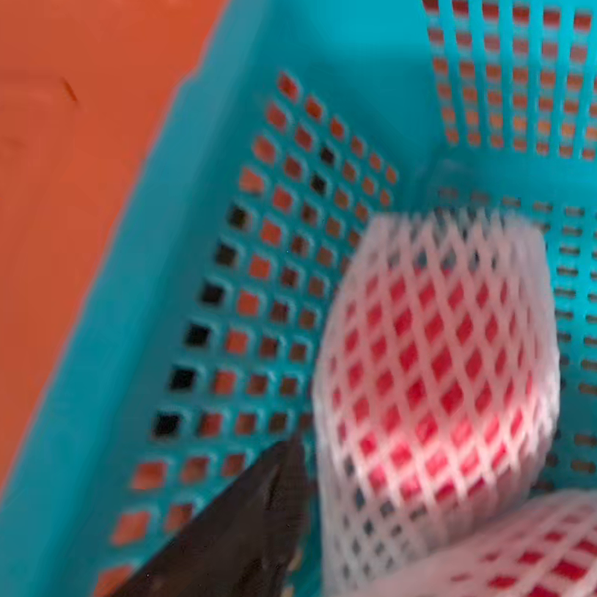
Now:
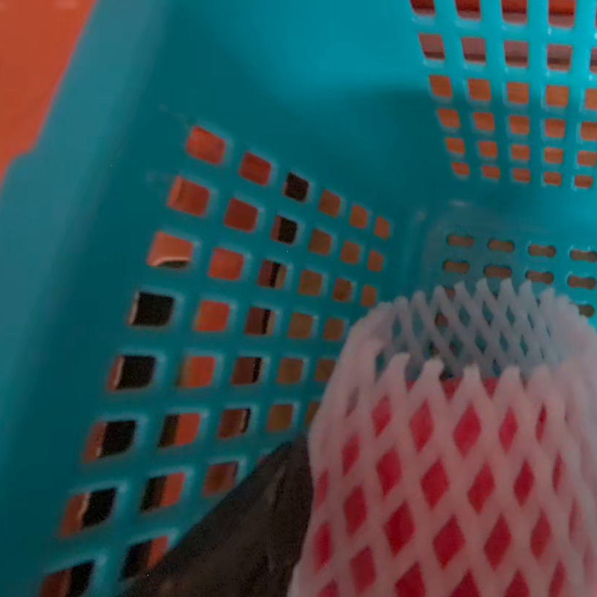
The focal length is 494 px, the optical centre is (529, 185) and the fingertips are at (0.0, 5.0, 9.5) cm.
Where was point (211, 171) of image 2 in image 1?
[278, 132]
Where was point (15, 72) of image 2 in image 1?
[132, 50]
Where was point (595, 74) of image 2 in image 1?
[574, 65]
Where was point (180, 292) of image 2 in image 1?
[253, 209]
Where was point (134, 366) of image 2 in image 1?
[225, 252]
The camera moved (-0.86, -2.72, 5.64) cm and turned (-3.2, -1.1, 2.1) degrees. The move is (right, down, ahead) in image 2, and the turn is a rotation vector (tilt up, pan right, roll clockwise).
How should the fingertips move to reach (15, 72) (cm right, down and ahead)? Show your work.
Same point in image 1: (132, 50)
Lens distortion: small
Without the rotation = (132, 50) rotated by (3.2, 1.1, -2.1) degrees = (136, 37)
Parallax in x = 136 − 15 = 121 px
Pixels from centre = 136 − 529 = -393 px
Depth = (focal length × move right − pixels from centre × move ahead) / parallax = (494 × (-0.86) − (-393) × 5.64) / 121 = (-424.84 − (-2216.52)) / 121 = 1791.68 / 121 = 14.8 cm
Right of the camera ≈ -15.5 cm
Down from the camera ≈ -3.2 cm
Offset = (right, down, depth) − fingertips = (-15.5, -3.2, 14.8) − (0.0, 5.0, 9.5) = (-15.5, -8.2, 5.3) cm
Between the fingers? no
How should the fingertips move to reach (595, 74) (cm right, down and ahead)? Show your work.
Same point in image 1: (574, 65)
Lens distortion: small
Without the rotation = (574, 65) rotated by (3.2, 1.1, -2.1) degrees = (579, 33)
Parallax in y = 33 − 74 = -41 px
Pixels from centre = 33 − 185 = -152 px
Depth = (focal length × move down − pixels from centre × move ahead) / parallax = (494 × (-2.72) − (-152) × 5.64) / (-41) = (-1343.68 − (-857.28)) / (-41) = -486.4 / (-41) = 11.9 cm
Right of the camera ≈ 1.6 cm
Down from the camera ≈ -2.5 cm
Offset = (right, down, depth) − fingertips = (1.6, -2.5, 11.9) − (0.0, 5.0, 9.5) = (1.6, -7.5, 2.4) cm
Between the fingers? no
